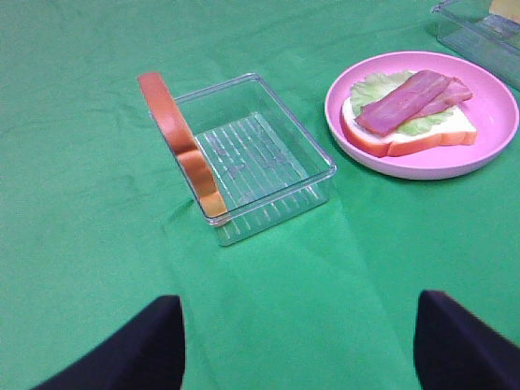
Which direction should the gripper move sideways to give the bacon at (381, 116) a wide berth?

left

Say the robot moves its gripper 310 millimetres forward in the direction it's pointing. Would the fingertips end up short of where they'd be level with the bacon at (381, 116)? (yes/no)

yes

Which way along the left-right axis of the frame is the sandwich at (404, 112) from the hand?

right

